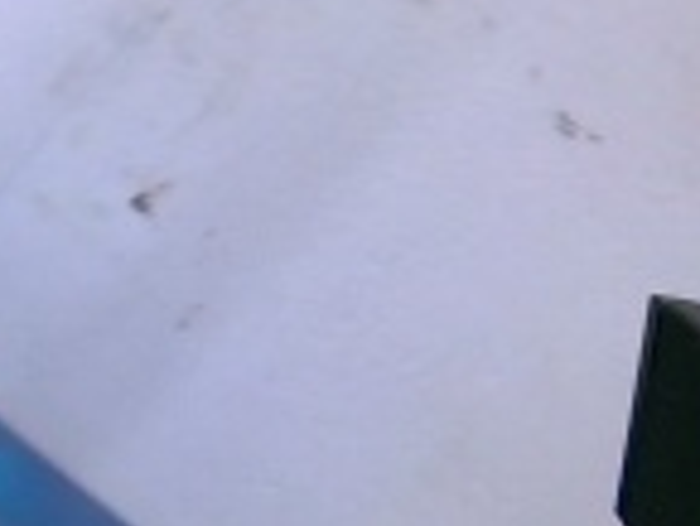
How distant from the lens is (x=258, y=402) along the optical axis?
0.342 meters

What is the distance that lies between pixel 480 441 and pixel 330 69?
134 millimetres

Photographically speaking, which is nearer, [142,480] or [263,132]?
[142,480]

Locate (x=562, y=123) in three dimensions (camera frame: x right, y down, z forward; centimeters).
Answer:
(6.9, -4.6, 37.2)

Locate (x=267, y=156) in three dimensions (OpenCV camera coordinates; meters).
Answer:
(-0.029, -0.035, 0.356)

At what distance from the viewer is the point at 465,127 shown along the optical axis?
0.367 metres

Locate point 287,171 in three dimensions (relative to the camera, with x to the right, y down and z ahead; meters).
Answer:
(-0.022, -0.030, 0.356)

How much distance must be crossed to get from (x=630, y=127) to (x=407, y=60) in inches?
3.06

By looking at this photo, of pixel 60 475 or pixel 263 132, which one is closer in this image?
pixel 60 475

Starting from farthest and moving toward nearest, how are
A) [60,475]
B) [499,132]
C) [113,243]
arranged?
[499,132] → [113,243] → [60,475]

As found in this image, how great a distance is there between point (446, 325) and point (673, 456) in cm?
24.7

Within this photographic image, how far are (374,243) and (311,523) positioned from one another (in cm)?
9.5

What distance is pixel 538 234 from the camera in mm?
364

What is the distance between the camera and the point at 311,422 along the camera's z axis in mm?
344

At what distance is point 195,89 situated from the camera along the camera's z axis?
1.170 ft

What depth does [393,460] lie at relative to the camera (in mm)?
345

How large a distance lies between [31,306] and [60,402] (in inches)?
1.32

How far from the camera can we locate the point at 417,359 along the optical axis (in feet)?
1.155

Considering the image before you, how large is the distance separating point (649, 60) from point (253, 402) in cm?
17.7

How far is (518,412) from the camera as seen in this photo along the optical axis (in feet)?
1.161

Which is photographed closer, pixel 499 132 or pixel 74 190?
pixel 74 190

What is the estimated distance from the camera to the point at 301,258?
352 mm

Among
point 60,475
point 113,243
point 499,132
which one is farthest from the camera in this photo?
point 499,132
